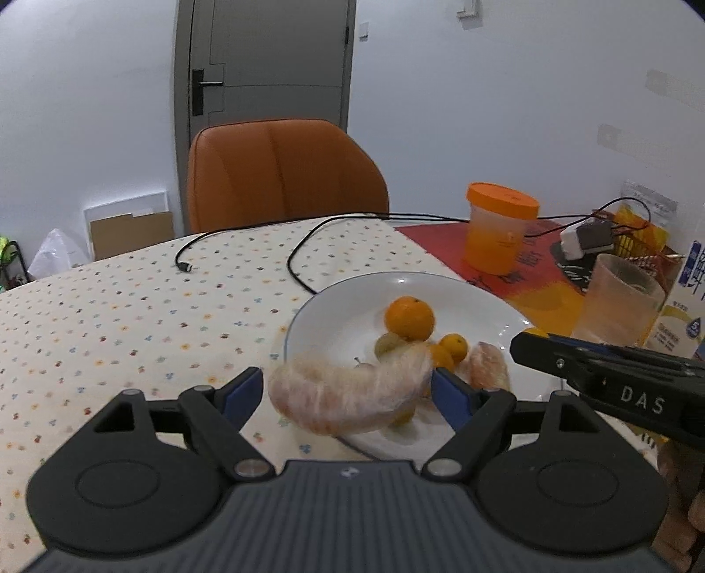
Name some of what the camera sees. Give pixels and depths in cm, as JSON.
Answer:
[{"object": "plate", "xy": [334, 308], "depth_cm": 27.6}, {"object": "peeled segment", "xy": [347, 396], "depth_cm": 13.1}]

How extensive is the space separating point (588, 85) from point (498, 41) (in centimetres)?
33.3

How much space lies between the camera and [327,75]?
4.637 ft

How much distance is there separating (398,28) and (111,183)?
1485mm

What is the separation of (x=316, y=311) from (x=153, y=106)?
1522mm

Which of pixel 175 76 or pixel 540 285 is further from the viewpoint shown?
pixel 175 76

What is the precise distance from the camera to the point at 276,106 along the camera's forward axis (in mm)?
1398

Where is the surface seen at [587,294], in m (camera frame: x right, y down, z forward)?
(0.243, -0.001, 0.272)

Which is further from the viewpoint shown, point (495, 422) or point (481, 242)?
point (481, 242)

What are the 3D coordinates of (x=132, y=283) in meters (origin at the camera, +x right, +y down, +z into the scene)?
(-0.265, -0.014, 0.337)

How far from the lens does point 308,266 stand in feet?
1.29

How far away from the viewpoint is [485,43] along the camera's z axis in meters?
0.72

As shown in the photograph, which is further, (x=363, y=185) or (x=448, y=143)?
(x=448, y=143)

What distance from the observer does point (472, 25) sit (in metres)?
0.73

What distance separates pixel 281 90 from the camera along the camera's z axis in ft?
4.47

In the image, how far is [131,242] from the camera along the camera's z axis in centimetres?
133.1

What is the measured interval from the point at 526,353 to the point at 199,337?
0.847 ft

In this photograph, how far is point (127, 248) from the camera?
1333 mm
